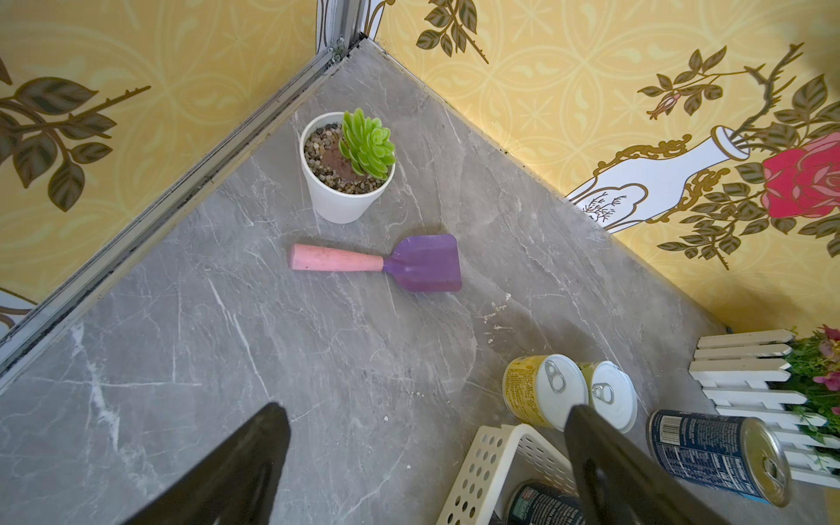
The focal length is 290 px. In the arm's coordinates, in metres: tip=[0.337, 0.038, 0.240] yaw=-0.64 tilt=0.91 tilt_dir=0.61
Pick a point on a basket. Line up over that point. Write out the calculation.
Basket: at (509, 454)
Where the gripper would land: (335, 391)
Error right in the image ≈ 0.147 m
Error up in the image ≈ -0.048 m
Image right, in the arm's axes = (cos(yaw), sin(yaw)) = (cos(-0.64), sin(-0.64)) = (0.802, -0.597)
Image up, in the arm's axes = (-sin(yaw), cos(yaw)) = (0.597, 0.802)
Move = error right * image right + error up * image up = 0.147 * (0.802, -0.597) + (-0.048) * (0.597, 0.802) = (0.089, -0.126) m
Target = tip + move = (0.337, 0.038) + (0.089, -0.126) = (0.426, -0.088) m
Length of the move = sqrt(0.089^2 + (-0.126)^2) = 0.154 m
Lined up to begin with (within 0.02 m)? 0.154 >= 0.02, so no
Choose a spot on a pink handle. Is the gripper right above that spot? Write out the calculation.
Pink handle: at (307, 257)
Where the gripper would land: (335, 391)
Error right in the image ≈ -0.043 m
Error up in the image ≈ 0.120 m
Image right, in the arm's axes = (cos(yaw), sin(yaw)) = (cos(-0.64), sin(-0.64)) = (0.802, -0.597)
Image up, in the arm's axes = (-sin(yaw), cos(yaw)) = (0.597, 0.802)
Move = error right * image right + error up * image up = -0.043 * (0.802, -0.597) + 0.120 * (0.597, 0.802) = (0.037, 0.122) m
Target = tip + move = (0.337, 0.038) + (0.037, 0.122) = (0.374, 0.160) m
Length of the move = sqrt(0.037^2 + 0.122^2) = 0.127 m
Lined up (within 0.02 m)? 0.127 >= 0.02, so no
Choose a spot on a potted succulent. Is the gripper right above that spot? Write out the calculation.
Potted succulent: at (334, 176)
Where the gripper would land: (335, 391)
Error right in the image ≈ -0.029 m
Error up in the image ≈ 0.185 m
Image right, in the arm's axes = (cos(yaw), sin(yaw)) = (cos(-0.64), sin(-0.64)) = (0.802, -0.597)
Image up, in the arm's axes = (-sin(yaw), cos(yaw)) = (0.597, 0.802)
Move = error right * image right + error up * image up = -0.029 * (0.802, -0.597) + 0.185 * (0.597, 0.802) = (0.087, 0.166) m
Target = tip + move = (0.337, 0.038) + (0.087, 0.166) = (0.424, 0.204) m
Length of the move = sqrt(0.087^2 + 0.166^2) = 0.187 m
Lined up (within 0.02 m)? 0.187 >= 0.02, so no
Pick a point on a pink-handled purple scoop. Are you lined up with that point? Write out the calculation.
Pink-handled purple scoop: at (424, 267)
Where the gripper would land: (335, 391)
Error right in the image ≈ 0.094 m
Error up in the image ≈ 0.133 m
Image right, in the arm's axes = (cos(yaw), sin(yaw)) = (cos(-0.64), sin(-0.64)) = (0.802, -0.597)
Image up, in the arm's axes = (-sin(yaw), cos(yaw)) = (0.597, 0.802)
Move = error right * image right + error up * image up = 0.094 * (0.802, -0.597) + 0.133 * (0.597, 0.802) = (0.155, 0.051) m
Target = tip + move = (0.337, 0.038) + (0.155, 0.051) = (0.492, 0.089) m
Length of the move = sqrt(0.155^2 + 0.051^2) = 0.163 m
Lined up (within 0.02 m)? 0.163 >= 0.02, so no
